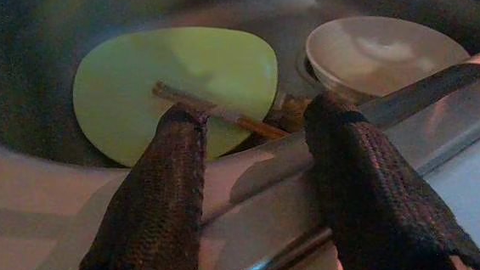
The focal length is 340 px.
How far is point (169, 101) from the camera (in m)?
0.353
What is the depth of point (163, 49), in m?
0.410
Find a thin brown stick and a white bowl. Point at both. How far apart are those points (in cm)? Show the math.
Thin brown stick: pixel (217, 111), depth: about 34.7 cm
White bowl: pixel (378, 53), depth: about 40.0 cm
Gap across the image: about 19.9 cm
Depth gap = 40.0 - 34.7 = 5.3 cm
Straight-line distance = sqrt(gap across the image^2 + depth gap^2) = sqrt(19.9^2 + 5.3^2) = 20.6 cm
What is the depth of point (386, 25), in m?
0.414
